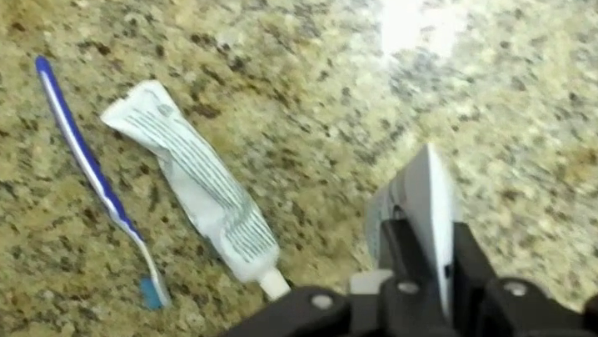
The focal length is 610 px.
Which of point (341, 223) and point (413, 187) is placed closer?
point (413, 187)

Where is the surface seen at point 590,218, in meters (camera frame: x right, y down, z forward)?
(0.205, 0.035, 0.420)

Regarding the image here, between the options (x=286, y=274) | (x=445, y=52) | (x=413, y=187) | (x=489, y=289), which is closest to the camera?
(x=489, y=289)

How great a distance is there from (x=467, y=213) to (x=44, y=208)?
0.296 metres

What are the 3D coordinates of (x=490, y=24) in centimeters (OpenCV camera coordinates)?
(12.4, -9.3, 39.7)

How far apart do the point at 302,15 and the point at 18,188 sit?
0.229 m

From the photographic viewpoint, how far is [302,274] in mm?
437

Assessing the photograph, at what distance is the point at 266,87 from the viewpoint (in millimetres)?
410

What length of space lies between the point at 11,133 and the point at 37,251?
0.280ft

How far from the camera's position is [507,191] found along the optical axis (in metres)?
0.419

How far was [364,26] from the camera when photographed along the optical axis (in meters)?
0.400

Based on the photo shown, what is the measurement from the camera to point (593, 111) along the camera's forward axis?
1.331 feet

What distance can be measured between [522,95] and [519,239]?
0.101 metres

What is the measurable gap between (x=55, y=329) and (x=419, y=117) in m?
0.306

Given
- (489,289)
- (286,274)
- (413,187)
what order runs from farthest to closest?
(286,274) > (413,187) > (489,289)

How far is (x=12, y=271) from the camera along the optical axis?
445 millimetres

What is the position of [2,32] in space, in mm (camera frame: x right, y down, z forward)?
(-191, -87, 408)

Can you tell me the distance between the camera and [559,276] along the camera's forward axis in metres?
0.430

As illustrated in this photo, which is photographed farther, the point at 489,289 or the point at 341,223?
the point at 341,223

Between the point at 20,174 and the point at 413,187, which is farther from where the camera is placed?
the point at 20,174

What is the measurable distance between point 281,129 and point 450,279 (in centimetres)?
28.0

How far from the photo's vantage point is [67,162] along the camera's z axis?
426 mm

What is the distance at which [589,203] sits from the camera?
418mm
